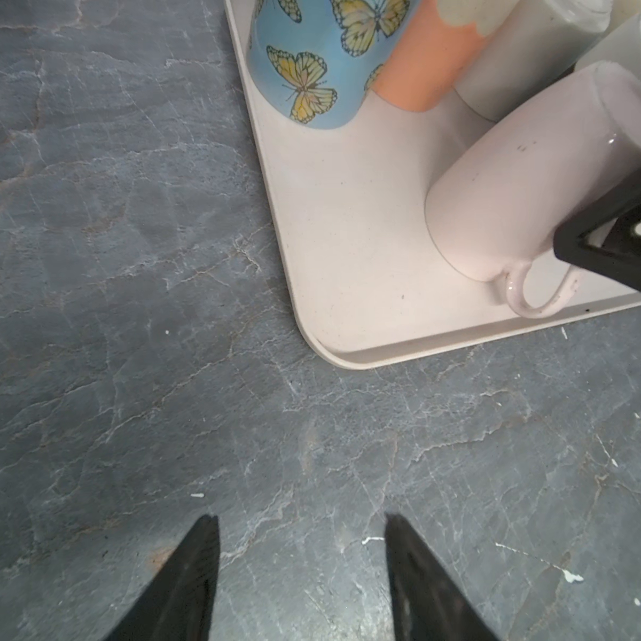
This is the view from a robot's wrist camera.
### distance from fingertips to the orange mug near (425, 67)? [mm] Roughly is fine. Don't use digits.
Two hundred seventy-two millimetres.

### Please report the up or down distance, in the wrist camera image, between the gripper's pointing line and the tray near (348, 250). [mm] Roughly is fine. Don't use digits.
Twenty-eight millimetres up.

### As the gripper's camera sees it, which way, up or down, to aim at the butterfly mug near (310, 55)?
Up.

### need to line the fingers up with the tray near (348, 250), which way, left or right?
Right.

